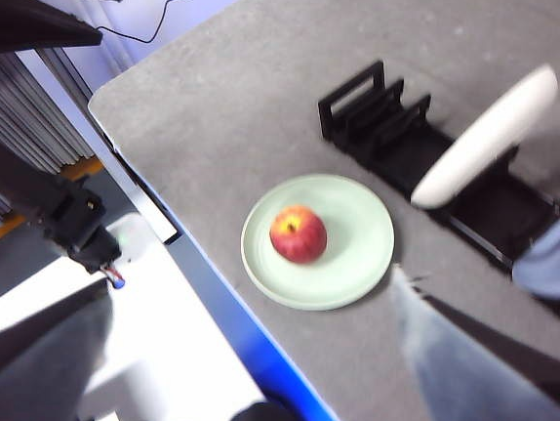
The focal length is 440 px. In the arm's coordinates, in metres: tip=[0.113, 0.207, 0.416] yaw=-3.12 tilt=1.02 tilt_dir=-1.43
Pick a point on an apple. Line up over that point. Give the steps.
Apple: pixel (297, 233)
Spot straight below the gripper: below the picture
Offset right in the picture ≈ -0.007 m
Offset up in the picture ≈ 0.234 m
Picture right, in the arm's axes = (cos(yaw), sin(yaw)) = (cos(-3.12), sin(-3.12)) = (-1.000, -0.022)
Picture up, in the arm's axes = (-sin(yaw), cos(yaw)) = (0.022, -1.000)
Move = offset right × picture right + offset up × picture up = -0.007 × (-1.000, -0.022) + 0.234 × (0.022, -1.000) = (0.012, -0.234) m
Goal = tip + move = (0.113, 0.207) + (0.012, -0.234) = (0.125, -0.027) m
Distance to move = √(0.012² + (-0.234)²) = 0.234 m
Already lined up (within 0.02 m)? 0.234 ≥ 0.02, so no
